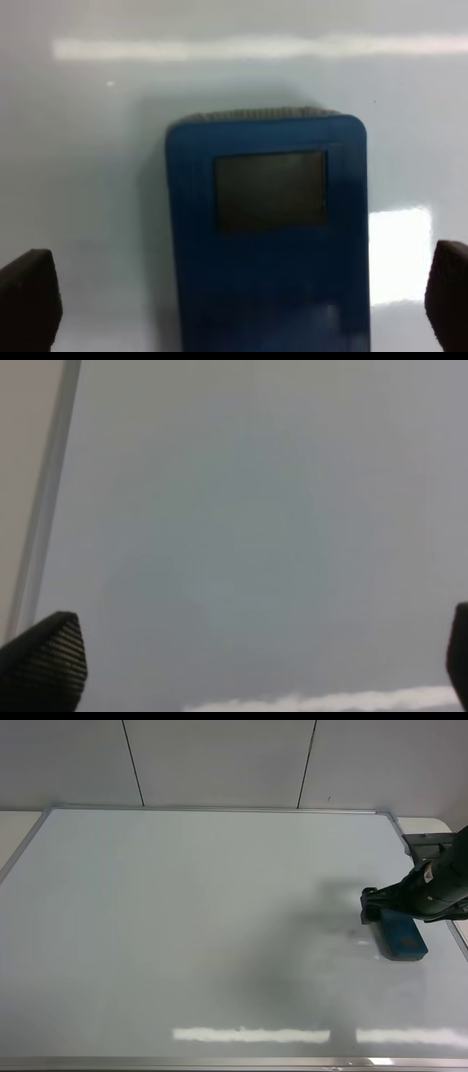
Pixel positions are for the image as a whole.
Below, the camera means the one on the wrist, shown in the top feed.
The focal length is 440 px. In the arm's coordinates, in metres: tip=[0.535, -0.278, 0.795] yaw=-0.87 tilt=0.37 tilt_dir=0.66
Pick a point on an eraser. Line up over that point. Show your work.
Eraser: at (267, 234)
Where the gripper would land: (244, 285)
Error right in the image: about 0.006 m
Error up in the image: about 0.015 m
Image right, in the arm's axes = (cos(yaw), sin(yaw)) = (cos(-0.87), sin(-0.87)) = (0.645, -0.764)
Image up, in the arm's axes = (-sin(yaw), cos(yaw)) = (0.764, 0.645)
Move = error right * image right + error up * image up = 0.006 * (0.645, -0.764) + 0.015 * (0.764, 0.645) = (0.015, 0.005) m
New position = tip + move = (0.535, -0.278) + (0.015, 0.005) = (0.550, -0.273) m
Length of the move = sqrt(0.015^2 + 0.005^2) = 0.016 m
Lined up before moving (within 0.02 m)? 0.016 < 0.02, so yes
